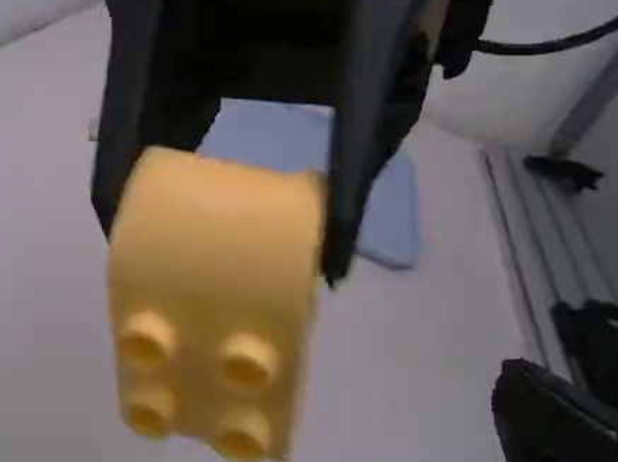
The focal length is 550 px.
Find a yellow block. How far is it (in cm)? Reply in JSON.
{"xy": [212, 273], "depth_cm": 7.8}
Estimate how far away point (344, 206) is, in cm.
7.9
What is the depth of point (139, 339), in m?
0.084
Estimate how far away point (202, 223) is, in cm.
8.0
